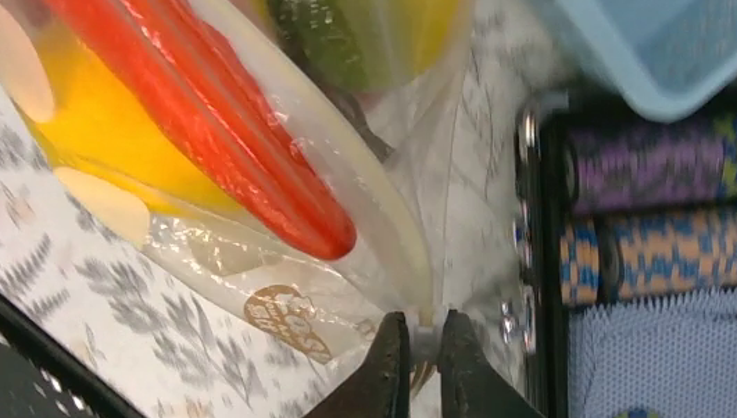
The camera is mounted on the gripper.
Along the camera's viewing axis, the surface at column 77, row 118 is 0.160 meters out.
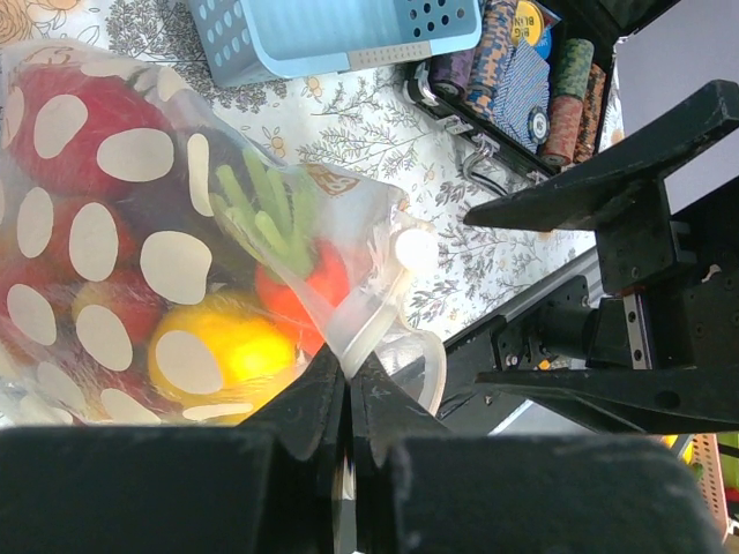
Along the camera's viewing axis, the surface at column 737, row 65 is 0.644 meters out.
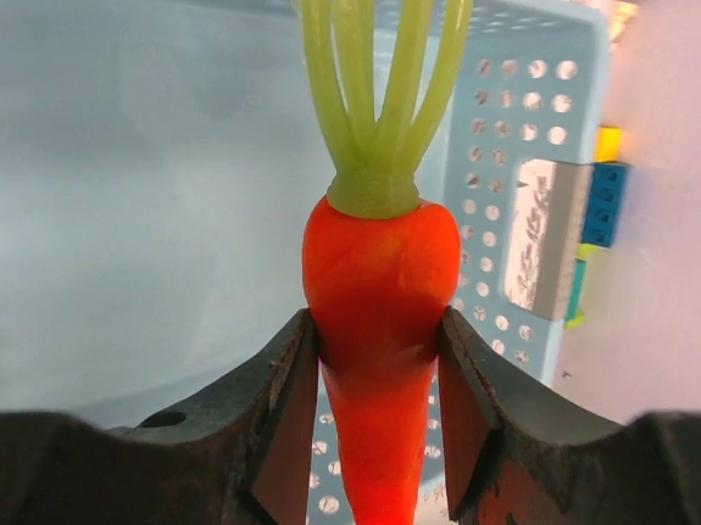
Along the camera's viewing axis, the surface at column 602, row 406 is 0.444 meters out.
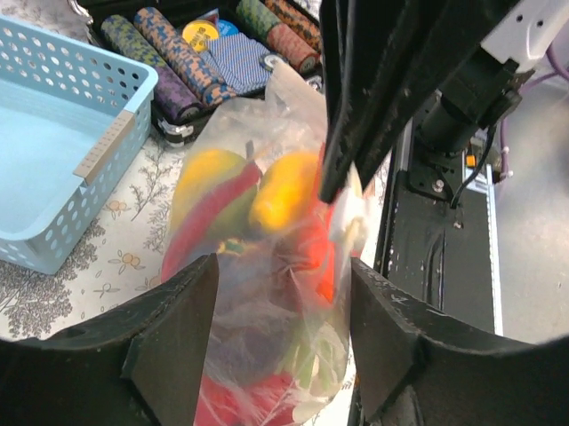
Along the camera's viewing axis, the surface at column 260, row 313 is 0.175 meters out.
